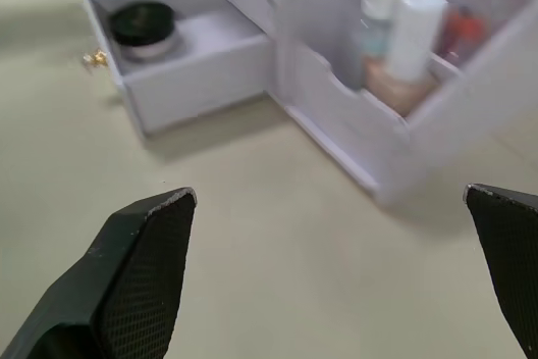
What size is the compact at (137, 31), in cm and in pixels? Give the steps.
Actual size ≈ 4.9 cm
Opposite edges: (112, 35), (174, 26)
Size in the image = √((174 - 112)² + (35 - 26)²) = 63 px
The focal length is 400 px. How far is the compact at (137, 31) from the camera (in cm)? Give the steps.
Distance from the camera = focal length · actual size / size in the image = 400 · 4.9 / 63 = 31.1 cm
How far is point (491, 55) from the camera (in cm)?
21.8
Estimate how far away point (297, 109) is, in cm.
30.2
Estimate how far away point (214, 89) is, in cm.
29.4
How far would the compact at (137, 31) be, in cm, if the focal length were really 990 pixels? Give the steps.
Distance from the camera = focal length · actual size / size in the image = 990 · 4.9 / 63 = 77.0 cm
